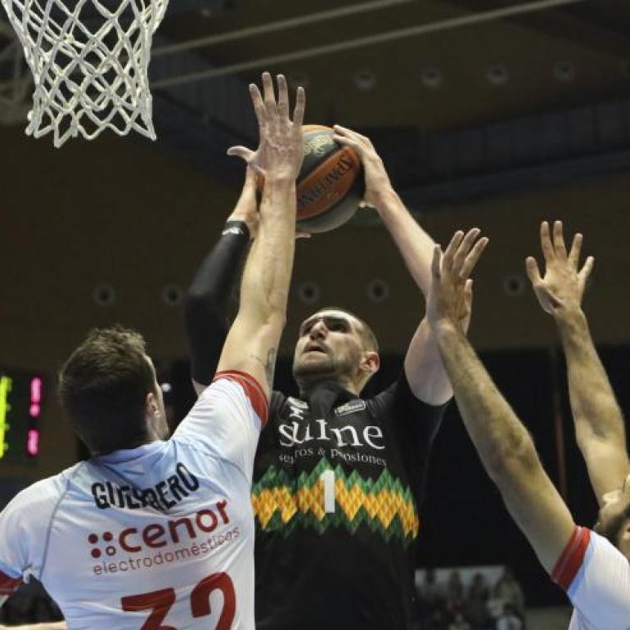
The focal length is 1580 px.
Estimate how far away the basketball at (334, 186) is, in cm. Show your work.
Endpoints: (324, 125), (322, 233)
Real size ≈ 30.7 cm
Size in the image = √((324 - 322)² + (233 - 125)²) = 108 px
Distance from the camera = focal length × real size / size in the image = 1580 × 30.7 / 108 = 449.1 cm
